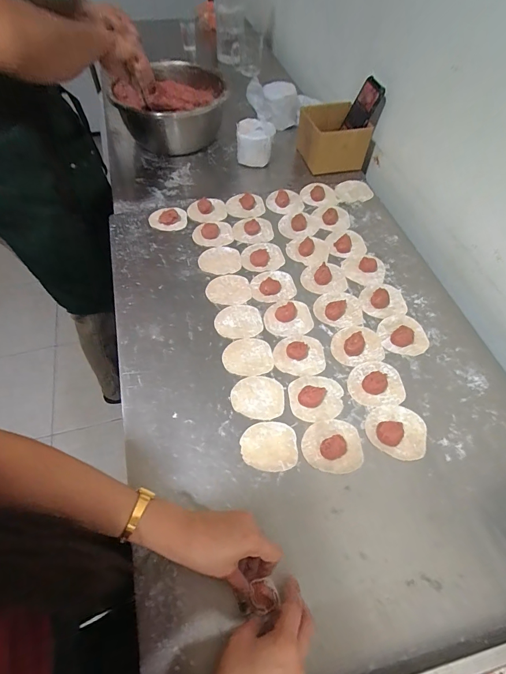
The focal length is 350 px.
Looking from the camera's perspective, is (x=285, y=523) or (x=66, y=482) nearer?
(x=66, y=482)

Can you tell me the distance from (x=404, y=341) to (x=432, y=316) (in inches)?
3.54

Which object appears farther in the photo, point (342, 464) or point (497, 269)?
point (497, 269)

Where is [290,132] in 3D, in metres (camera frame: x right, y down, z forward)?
(0.098, -0.532, 0.921)

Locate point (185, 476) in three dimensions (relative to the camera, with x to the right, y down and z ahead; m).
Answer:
(-0.090, 0.188, 0.476)

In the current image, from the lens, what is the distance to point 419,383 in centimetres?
55.9

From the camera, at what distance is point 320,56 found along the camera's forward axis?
104.8 centimetres

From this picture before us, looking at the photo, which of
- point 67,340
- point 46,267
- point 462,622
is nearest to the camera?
point 462,622

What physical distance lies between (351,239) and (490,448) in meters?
0.44

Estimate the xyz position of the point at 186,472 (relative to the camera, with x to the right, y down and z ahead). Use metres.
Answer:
(-0.090, 0.183, 0.479)

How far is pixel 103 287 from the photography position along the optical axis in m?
0.92

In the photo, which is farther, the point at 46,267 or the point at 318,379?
the point at 46,267

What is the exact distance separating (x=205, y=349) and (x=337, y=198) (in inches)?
18.74

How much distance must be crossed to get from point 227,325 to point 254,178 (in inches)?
17.04

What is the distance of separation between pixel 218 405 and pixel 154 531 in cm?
20.3

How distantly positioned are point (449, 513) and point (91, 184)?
0.85 metres

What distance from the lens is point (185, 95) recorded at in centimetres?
75.8

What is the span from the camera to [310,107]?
2.728 ft

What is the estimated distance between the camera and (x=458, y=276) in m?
0.68

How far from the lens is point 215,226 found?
0.72 meters

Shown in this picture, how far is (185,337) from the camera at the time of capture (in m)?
0.59

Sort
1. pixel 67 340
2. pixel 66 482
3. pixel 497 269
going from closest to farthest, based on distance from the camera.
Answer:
pixel 66 482 → pixel 497 269 → pixel 67 340

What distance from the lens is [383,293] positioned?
0.65 metres
